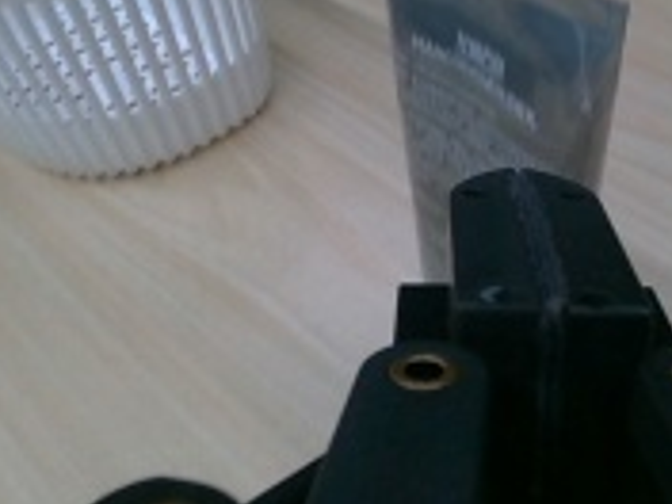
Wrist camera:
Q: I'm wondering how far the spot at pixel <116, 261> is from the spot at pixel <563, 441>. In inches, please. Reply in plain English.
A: As the crow flies, the spot at pixel <563, 441> to the spot at pixel <116, 261> is 9.6 in.
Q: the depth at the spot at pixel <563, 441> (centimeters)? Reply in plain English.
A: The camera sees the spot at pixel <563, 441> at a depth of 7.8 cm.
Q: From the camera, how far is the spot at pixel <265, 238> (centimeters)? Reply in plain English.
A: The spot at pixel <265, 238> sits 29.7 cm from the camera.
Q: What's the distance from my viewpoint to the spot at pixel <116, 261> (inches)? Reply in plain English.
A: Relative to the camera, the spot at pixel <116, 261> sits at a depth of 11.9 in.
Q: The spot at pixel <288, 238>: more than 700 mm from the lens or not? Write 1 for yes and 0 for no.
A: 0
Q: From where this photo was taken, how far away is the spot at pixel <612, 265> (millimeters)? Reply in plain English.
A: The camera is separated from the spot at pixel <612, 265> by 82 mm.
